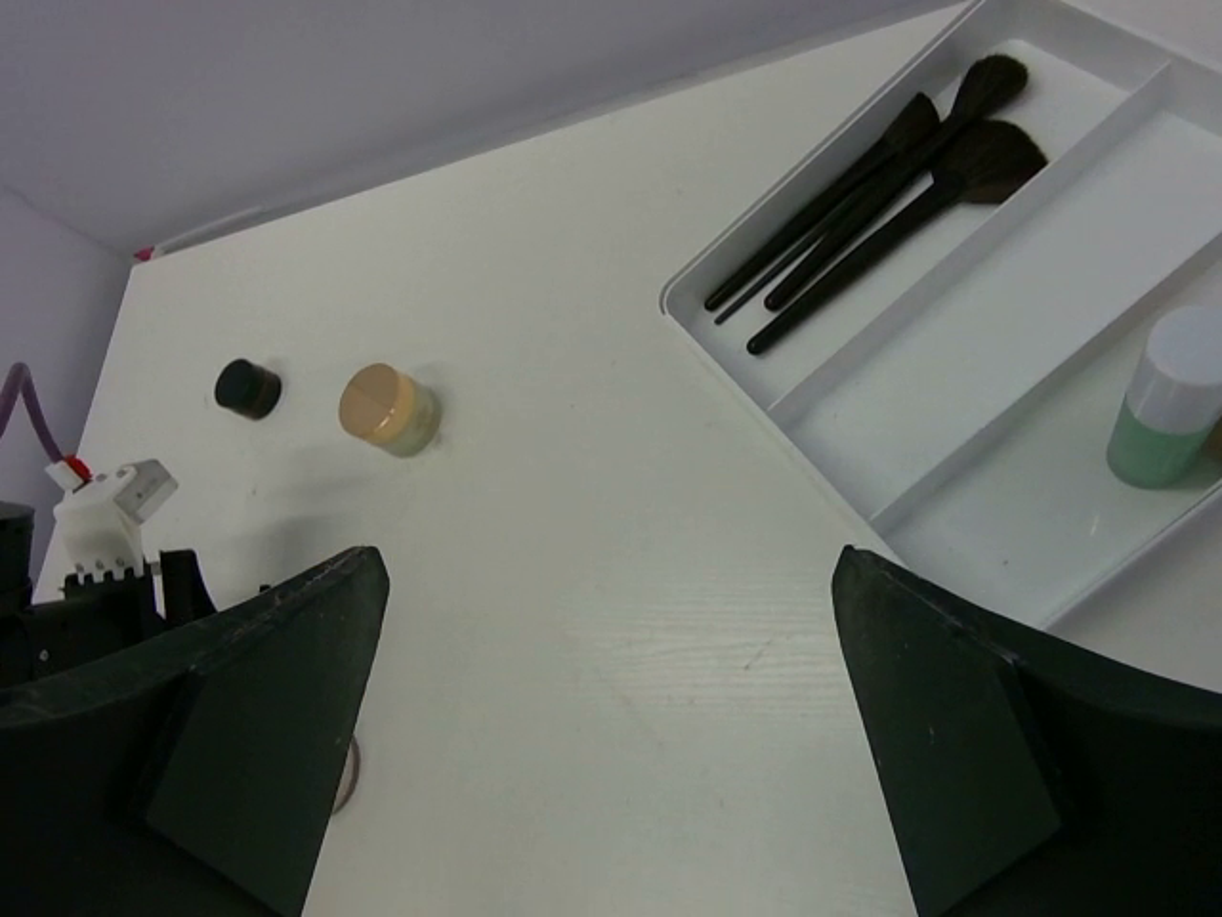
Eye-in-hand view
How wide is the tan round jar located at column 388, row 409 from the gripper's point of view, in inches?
2.8

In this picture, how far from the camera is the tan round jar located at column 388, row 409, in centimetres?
51.1

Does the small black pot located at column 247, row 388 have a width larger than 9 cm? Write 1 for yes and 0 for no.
0

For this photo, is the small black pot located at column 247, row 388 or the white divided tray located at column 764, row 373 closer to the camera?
white divided tray

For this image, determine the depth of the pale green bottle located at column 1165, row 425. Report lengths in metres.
0.273

